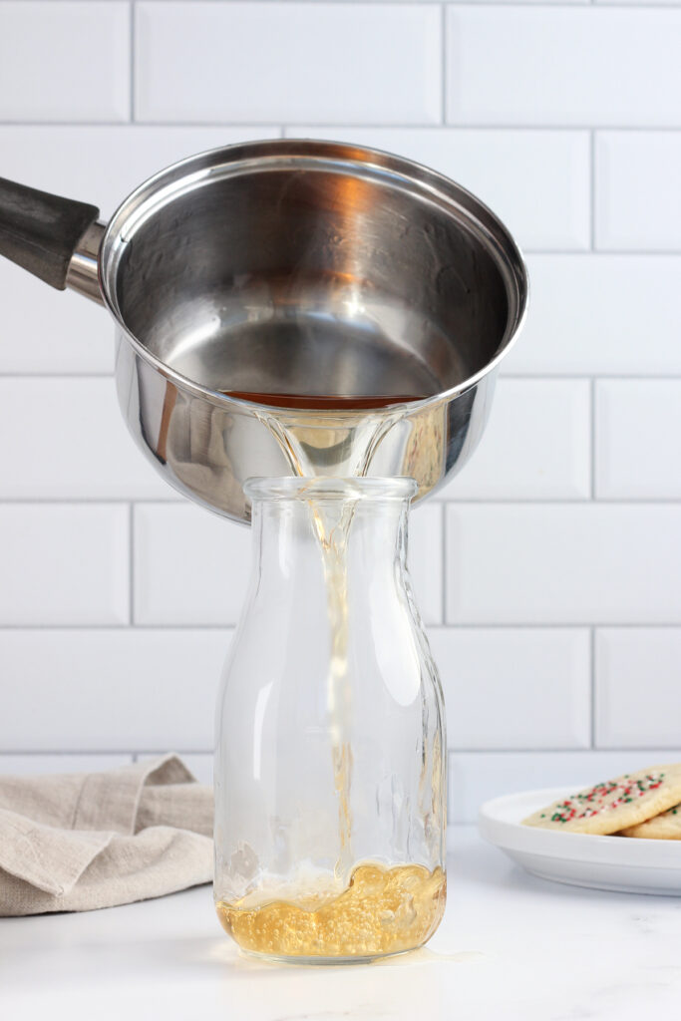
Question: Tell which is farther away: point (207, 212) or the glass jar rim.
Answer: Point (207, 212) is further away.

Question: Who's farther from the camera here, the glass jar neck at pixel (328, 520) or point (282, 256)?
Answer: Point (282, 256).

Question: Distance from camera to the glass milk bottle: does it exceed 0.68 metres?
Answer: No.

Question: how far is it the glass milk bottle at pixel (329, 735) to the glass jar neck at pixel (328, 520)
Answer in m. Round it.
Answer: Around 0.06 metres, point to point.

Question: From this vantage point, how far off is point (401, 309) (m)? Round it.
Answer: Close to 0.61 metres.

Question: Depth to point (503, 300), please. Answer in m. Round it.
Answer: Estimated at 0.58 metres.

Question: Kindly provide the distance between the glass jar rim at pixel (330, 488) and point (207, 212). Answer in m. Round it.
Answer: I'd say 0.15 metres.

